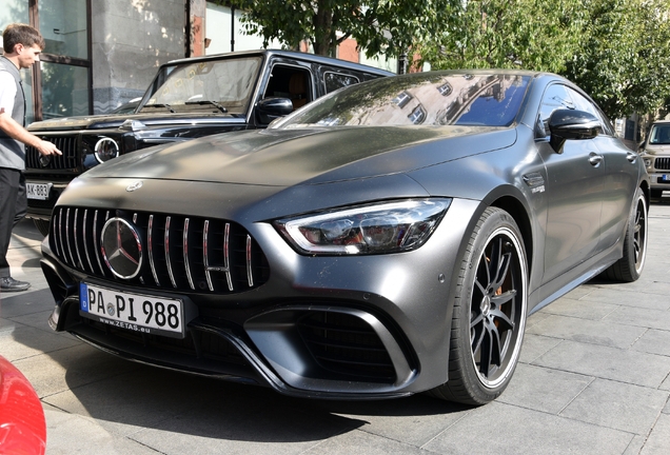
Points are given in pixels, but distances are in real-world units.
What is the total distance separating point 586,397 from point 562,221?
94cm

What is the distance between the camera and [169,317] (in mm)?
2510

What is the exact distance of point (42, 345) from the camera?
145 inches

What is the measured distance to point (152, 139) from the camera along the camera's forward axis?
5.44 m

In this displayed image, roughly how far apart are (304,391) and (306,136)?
51.3 inches

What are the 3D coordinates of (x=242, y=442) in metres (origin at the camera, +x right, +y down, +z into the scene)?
(-0.32, 0.76, 2.49)

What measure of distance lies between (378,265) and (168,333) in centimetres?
79

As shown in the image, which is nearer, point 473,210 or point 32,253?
point 473,210

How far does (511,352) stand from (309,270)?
1.19 meters

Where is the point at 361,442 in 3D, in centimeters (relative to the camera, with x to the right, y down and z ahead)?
(10, 76, 252)

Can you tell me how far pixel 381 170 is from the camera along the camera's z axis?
2.57 meters

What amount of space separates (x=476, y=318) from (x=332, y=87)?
4310 mm

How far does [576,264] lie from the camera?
13.0ft

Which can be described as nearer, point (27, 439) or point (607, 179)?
point (27, 439)

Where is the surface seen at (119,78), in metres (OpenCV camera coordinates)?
(-3.99, -2.76, 13.15)

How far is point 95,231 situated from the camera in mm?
2773

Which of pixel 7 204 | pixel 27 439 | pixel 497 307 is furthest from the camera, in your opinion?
pixel 7 204

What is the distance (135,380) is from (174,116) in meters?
3.10

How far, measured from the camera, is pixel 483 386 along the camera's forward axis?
2775 mm

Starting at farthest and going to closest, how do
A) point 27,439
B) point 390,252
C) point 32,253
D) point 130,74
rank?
point 130,74
point 32,253
point 390,252
point 27,439

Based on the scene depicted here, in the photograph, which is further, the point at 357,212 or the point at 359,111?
the point at 359,111

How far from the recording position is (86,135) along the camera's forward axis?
566 centimetres

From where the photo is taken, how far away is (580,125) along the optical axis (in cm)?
346
